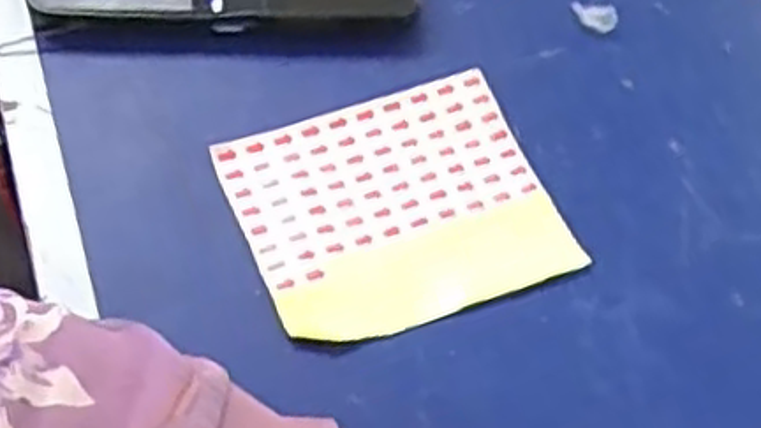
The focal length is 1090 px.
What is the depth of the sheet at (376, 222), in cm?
43.5
